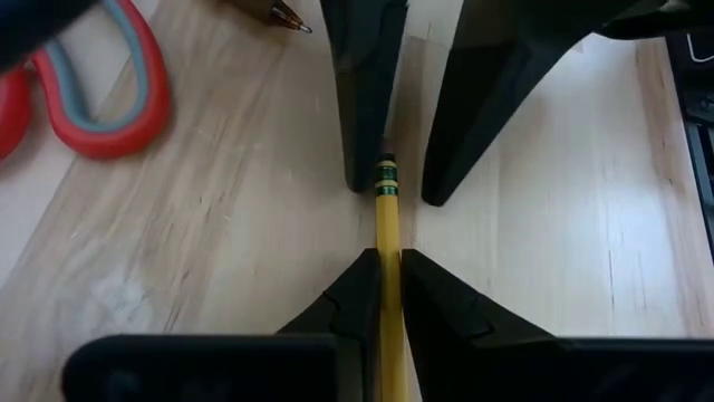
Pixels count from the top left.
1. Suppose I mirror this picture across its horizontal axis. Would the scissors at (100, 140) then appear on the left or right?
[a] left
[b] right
[a]
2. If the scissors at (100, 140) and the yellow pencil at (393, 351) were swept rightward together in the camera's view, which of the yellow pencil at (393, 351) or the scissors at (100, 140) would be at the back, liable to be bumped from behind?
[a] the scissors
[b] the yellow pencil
[a]
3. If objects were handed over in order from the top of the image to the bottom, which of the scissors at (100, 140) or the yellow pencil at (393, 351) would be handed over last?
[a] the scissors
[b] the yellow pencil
[b]
